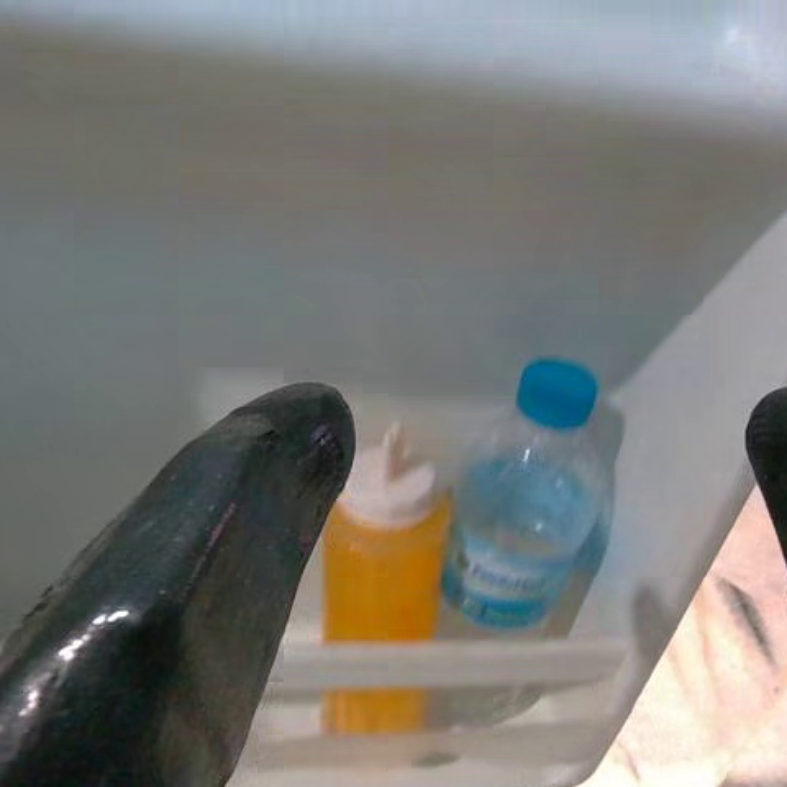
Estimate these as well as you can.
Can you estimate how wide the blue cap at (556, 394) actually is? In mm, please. 25 millimetres.
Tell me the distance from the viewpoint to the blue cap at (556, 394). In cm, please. 21.5 centimetres.
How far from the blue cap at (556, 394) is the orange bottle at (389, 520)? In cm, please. 7.8 centimetres.
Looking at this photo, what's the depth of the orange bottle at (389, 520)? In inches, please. 9.4 inches.
